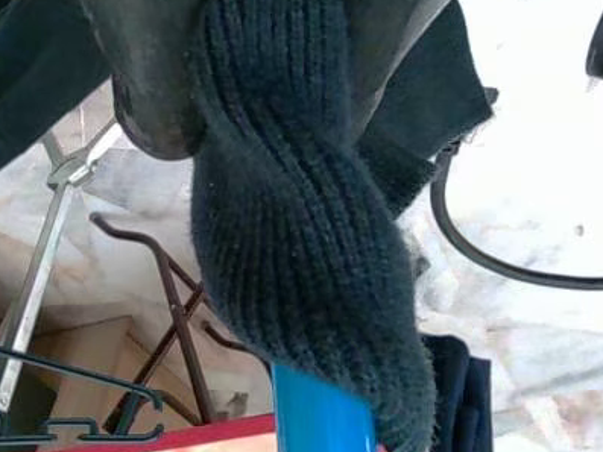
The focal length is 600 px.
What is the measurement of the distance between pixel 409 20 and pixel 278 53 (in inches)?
0.60

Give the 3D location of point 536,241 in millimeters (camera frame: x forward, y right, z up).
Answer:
(1314, 474, -29)

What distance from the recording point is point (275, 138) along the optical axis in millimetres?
58

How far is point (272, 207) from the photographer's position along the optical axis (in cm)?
6.0

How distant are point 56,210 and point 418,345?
0.893 meters

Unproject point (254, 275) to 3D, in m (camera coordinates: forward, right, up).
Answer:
(0.061, -0.005, -0.005)

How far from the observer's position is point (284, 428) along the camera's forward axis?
73 mm

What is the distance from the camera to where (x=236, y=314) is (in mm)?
63

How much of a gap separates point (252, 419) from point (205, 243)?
1.887 feet

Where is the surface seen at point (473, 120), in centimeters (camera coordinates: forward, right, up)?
(18.7, 5.0, 3.2)

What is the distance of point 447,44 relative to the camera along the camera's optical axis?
0.595 ft

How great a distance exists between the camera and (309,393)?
6.8 centimetres

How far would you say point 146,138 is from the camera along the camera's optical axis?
8.1cm

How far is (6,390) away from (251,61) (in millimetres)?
792

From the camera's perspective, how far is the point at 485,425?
73.4 cm

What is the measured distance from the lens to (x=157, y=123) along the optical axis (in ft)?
0.246

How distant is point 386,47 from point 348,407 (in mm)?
39
